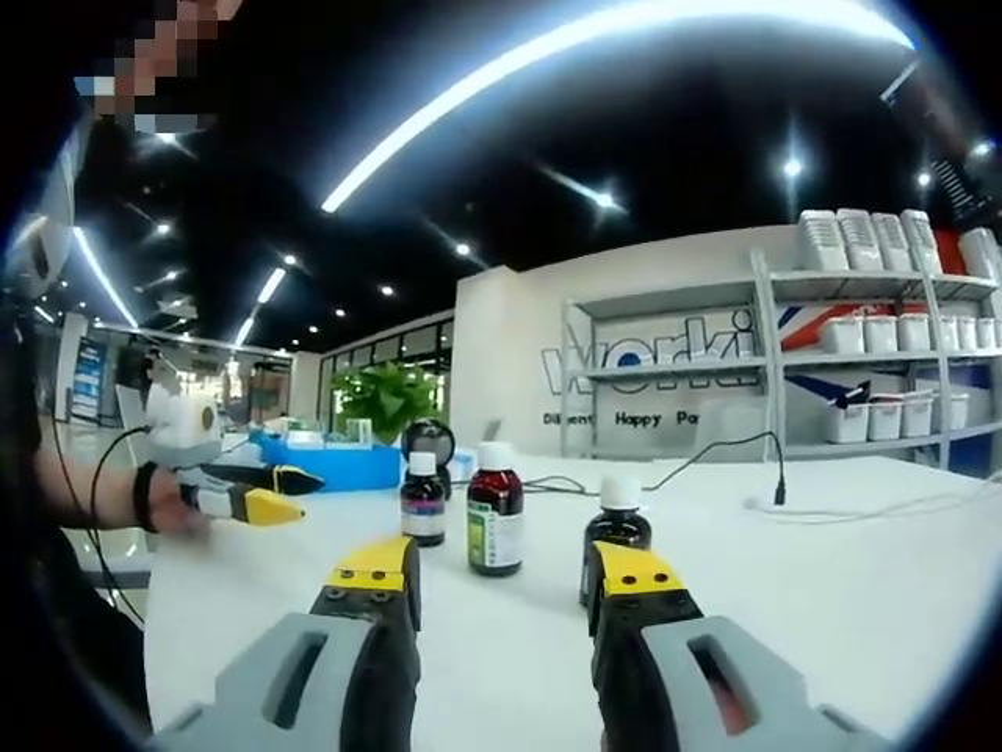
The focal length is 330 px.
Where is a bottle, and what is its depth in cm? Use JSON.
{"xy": [495, 500], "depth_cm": 25.4}
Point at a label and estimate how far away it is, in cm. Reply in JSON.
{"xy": [492, 533], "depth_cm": 24.9}
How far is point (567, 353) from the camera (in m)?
2.485
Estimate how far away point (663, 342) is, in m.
2.566
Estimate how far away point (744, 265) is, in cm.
214.8
